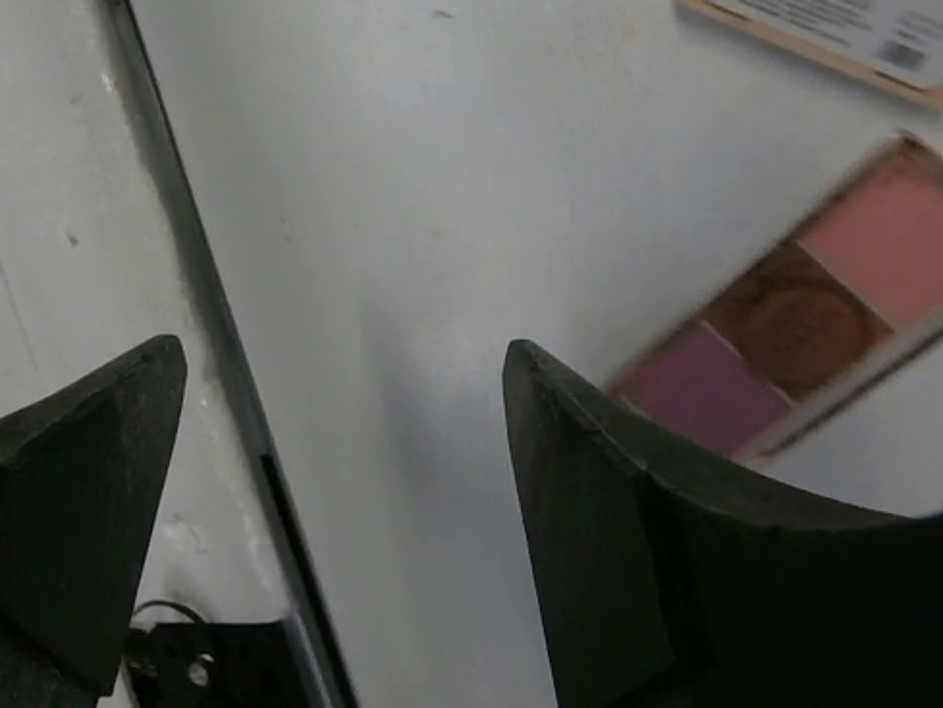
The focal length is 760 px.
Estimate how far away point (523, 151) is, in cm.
22.7
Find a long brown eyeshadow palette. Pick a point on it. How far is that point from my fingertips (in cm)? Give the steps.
Where the fingertips would meet: at (340, 358), depth ≈ 14.9 cm
Long brown eyeshadow palette: at (864, 284), depth ≈ 19.3 cm
Forward = object depth − fingertip depth = 19.3 − 14.9 = 4.4 cm
Right of the fingertips ≈ 13.3 cm
Down from the fingertips ≈ -1.3 cm
Straight-line distance = √(forward² + right² + down²) = √(4.4² + 13.3² + (-1.3)²) = 14.1 cm
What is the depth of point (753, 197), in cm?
20.5
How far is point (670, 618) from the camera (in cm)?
6.7
